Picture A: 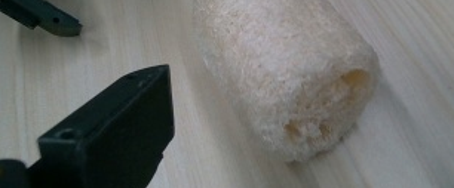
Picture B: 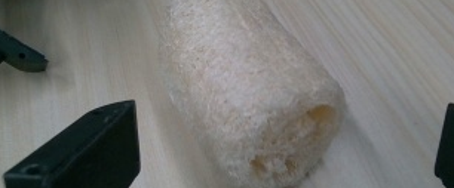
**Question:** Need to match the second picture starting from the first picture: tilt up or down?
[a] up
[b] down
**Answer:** a

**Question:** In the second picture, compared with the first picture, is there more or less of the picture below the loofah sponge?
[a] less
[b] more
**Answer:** a

